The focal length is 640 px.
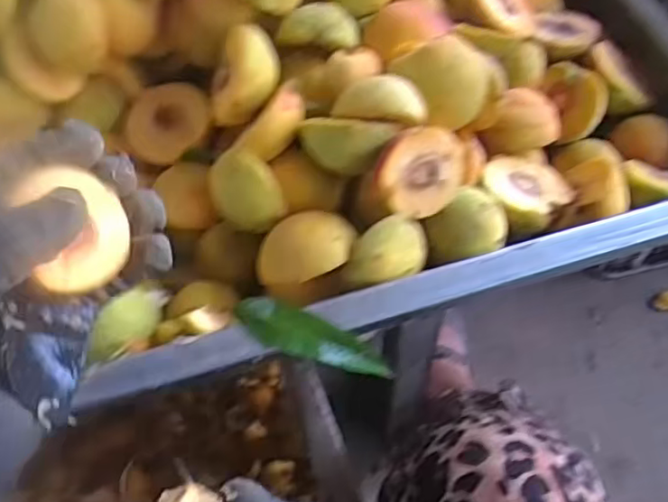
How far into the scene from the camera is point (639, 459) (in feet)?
2.456

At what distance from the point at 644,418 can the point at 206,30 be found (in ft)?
2.208

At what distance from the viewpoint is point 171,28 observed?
0.448 metres

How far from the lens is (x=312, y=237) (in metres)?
0.378

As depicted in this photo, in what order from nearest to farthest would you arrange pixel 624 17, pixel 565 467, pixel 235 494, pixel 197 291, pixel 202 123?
pixel 235 494 → pixel 565 467 → pixel 197 291 → pixel 202 123 → pixel 624 17

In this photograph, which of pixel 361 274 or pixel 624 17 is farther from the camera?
pixel 624 17

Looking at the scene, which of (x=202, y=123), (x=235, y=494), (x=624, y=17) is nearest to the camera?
(x=235, y=494)

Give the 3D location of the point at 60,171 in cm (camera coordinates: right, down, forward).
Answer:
(-11.9, -3.5, 27.8)

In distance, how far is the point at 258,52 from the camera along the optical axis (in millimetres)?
405

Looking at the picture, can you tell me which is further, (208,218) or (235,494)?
(208,218)

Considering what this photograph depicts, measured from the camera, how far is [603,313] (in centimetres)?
83.3

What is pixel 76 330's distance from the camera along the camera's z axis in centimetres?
28.6

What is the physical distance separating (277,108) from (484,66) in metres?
0.132

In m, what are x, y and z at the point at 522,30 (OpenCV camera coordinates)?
(0.139, -0.163, 0.472)

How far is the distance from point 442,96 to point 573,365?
20.56 inches

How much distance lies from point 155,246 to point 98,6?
19.7 cm

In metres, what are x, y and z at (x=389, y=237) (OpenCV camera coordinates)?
(0.033, -0.008, 0.377)

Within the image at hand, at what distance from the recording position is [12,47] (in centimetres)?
41.9

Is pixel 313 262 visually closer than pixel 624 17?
Yes

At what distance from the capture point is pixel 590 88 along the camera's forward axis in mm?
453

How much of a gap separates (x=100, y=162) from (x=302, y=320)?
0.137 meters

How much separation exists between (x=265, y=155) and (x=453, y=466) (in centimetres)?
21.2

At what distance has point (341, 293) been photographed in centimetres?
38.6
